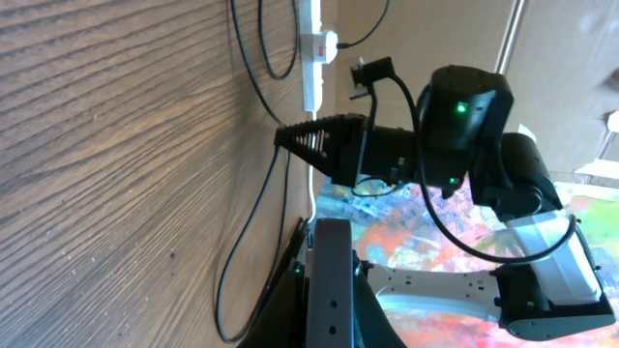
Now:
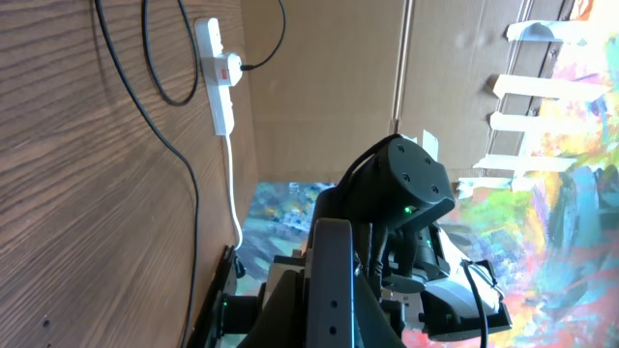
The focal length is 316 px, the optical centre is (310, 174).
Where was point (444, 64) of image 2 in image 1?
[559, 51]
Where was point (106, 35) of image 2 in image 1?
[233, 9]
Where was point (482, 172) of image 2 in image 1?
[586, 179]
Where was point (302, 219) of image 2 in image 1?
[371, 204]
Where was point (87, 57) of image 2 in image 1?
[217, 29]
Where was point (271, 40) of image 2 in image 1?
[364, 18]
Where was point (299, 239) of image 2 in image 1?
[365, 223]
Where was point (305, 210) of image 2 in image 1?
[375, 194]
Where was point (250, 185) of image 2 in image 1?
hidden
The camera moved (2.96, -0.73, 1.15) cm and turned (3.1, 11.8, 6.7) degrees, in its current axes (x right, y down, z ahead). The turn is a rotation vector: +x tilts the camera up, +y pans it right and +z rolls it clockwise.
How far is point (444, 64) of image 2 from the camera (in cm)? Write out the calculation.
Match in image 1: (559, 51)
Lens distortion: small
With the camera's turn undone = (559, 51) rotated by (-3.1, -11.8, -6.7) degrees = (451, 63)
Disparity in x = 451 - 444 = 7 px, too small to triangulate
Estimated depth ~ 87.3 cm
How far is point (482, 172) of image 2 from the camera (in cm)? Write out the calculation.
Match in image 1: (586, 179)
Lens distortion: small
With the camera's turn undone = (586, 179) rotated by (-3.1, -11.8, -6.7) degrees = (487, 170)
Disparity in x = 487 - 482 = 5 px, too small to triangulate
Estimated depth ~ 102.9 cm
